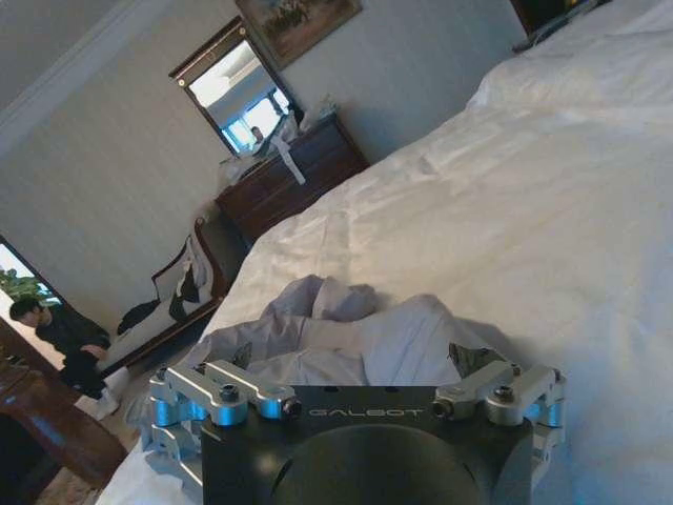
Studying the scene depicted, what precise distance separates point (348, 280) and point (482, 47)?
3242mm

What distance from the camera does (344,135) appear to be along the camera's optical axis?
3076 millimetres

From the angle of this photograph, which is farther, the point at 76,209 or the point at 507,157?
the point at 76,209

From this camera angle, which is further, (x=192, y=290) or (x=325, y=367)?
(x=192, y=290)

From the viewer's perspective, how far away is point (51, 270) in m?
4.080

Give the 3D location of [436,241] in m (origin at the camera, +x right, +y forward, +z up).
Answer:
(0.182, 0.710, 0.025)

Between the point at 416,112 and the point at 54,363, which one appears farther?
the point at 54,363

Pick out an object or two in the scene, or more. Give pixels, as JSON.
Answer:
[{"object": "shirt", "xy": [346, 330]}]

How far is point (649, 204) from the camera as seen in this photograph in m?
0.439

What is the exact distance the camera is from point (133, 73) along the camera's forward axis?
3.413m

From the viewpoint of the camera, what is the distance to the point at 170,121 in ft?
11.636

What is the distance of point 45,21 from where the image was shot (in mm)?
2790

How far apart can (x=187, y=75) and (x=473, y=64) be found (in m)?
2.346

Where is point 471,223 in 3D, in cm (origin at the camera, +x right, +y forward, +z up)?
(23.3, 68.1, 5.3)

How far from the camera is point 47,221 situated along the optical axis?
3901 millimetres

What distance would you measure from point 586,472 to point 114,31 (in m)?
4.101

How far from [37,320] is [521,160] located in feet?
13.755

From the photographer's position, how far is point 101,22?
323.9 centimetres
